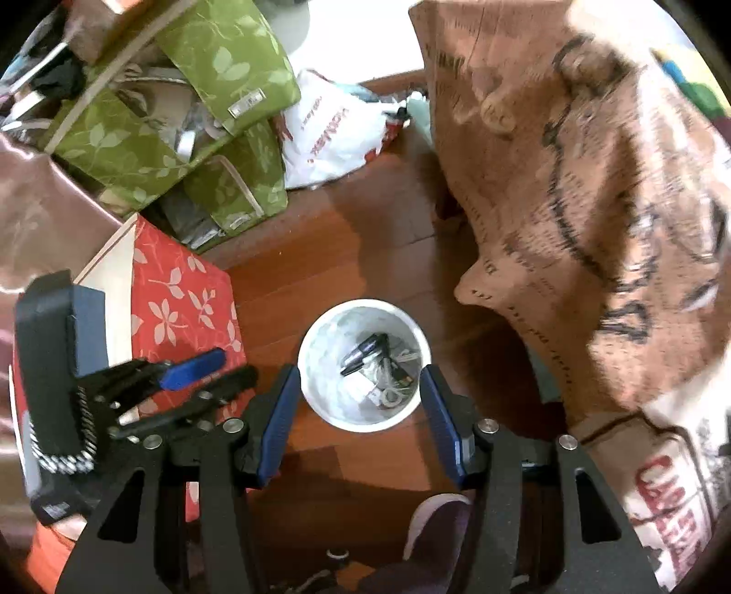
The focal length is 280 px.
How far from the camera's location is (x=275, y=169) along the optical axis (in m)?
0.631

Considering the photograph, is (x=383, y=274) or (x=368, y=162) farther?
(x=368, y=162)

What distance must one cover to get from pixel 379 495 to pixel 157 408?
1.445 ft

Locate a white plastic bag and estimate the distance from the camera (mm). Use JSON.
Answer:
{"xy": [329, 132], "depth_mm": 588}

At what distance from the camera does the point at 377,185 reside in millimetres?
677

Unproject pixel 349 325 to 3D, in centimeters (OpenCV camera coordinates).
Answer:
(-1.2, 3.9, 47.4)

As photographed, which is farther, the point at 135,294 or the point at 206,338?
the point at 206,338

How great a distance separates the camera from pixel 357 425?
35.5 centimetres

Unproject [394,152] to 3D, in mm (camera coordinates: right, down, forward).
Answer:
(105, -416, 701)

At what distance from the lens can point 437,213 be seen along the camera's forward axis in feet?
1.955

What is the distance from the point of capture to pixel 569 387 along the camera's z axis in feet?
0.656

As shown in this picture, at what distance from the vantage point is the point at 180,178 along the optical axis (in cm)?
40.9

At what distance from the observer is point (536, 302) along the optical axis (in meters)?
0.198

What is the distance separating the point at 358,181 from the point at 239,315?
461 millimetres

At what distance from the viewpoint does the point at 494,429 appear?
7.2cm

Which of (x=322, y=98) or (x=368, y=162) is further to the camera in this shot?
(x=368, y=162)

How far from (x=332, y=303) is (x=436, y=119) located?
1.379ft

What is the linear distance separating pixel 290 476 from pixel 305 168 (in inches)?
29.11
